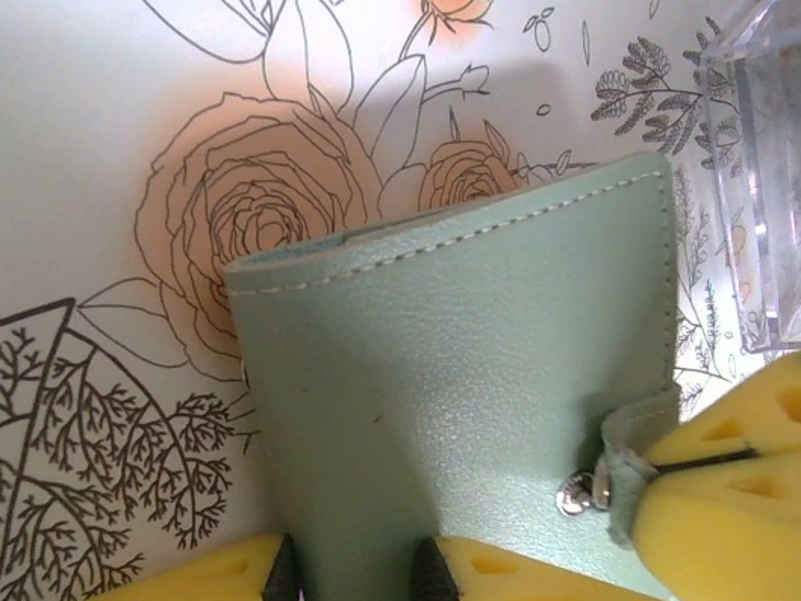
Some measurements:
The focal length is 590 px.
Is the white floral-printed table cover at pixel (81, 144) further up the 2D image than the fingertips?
yes

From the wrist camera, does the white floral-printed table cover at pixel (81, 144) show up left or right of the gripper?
left

